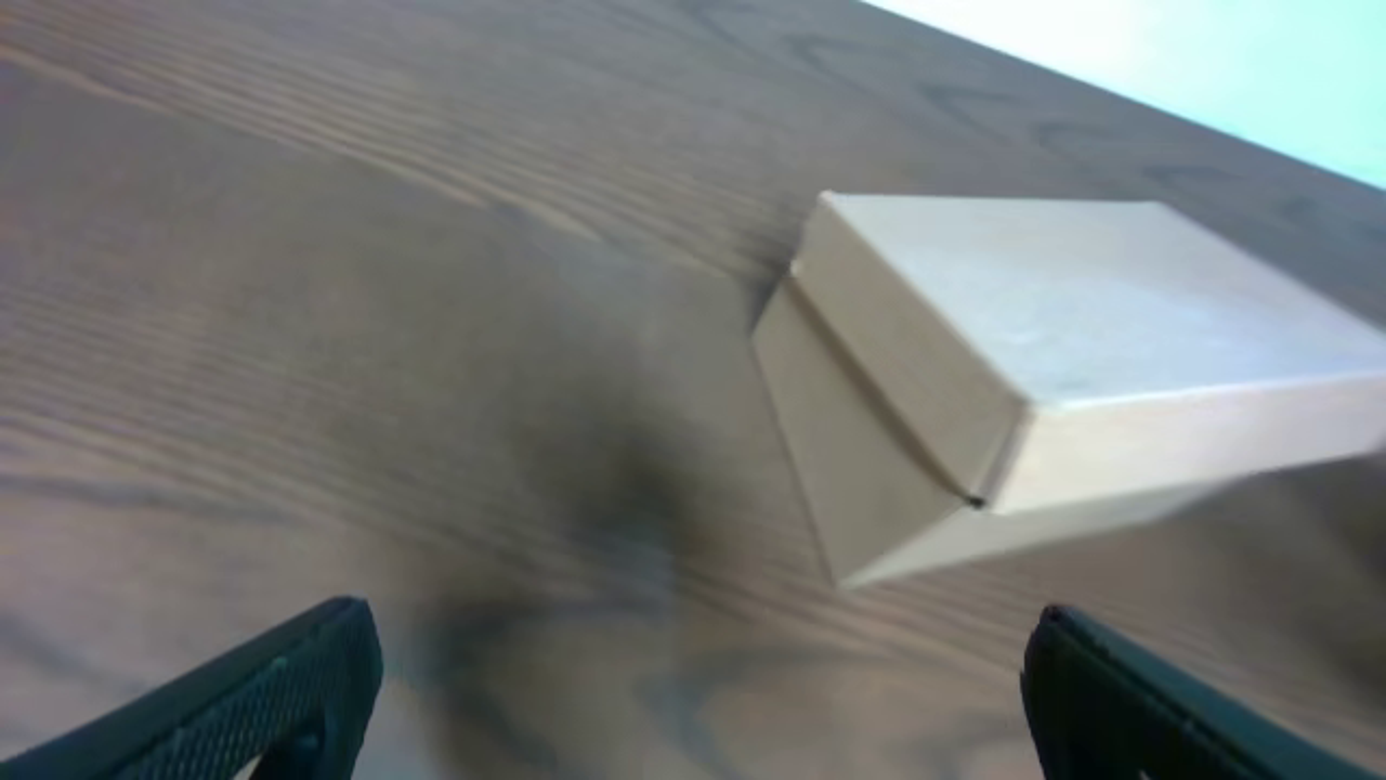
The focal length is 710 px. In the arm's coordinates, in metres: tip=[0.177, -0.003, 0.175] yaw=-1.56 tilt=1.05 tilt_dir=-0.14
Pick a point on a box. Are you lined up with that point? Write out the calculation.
Box: at (1047, 365)
Where the gripper would land if it went straight down: (559, 764)
Gap right in the picture ≈ 0.118 m
Gap up in the picture ≈ 0.096 m
Picture right, in the arm's axes = (cos(yaw), sin(yaw)) = (cos(-1.56), sin(-1.56)) = (0.011, -1.000)
Picture up, in the arm's axes = (-sin(yaw), cos(yaw)) = (1.000, 0.011)
Move = gap right × picture right + gap up × picture up = 0.118 × (0.011, -1.000) + 0.096 × (1.000, 0.011) = (0.097, -0.117) m
New position = tip + move = (0.177, -0.003) + (0.097, -0.117) = (0.274, -0.120) m
Length of the move = √(0.097² + (-0.117)²) = 0.152 m
Lined up (within 0.02 m)? 0.152 ≥ 0.02, so no
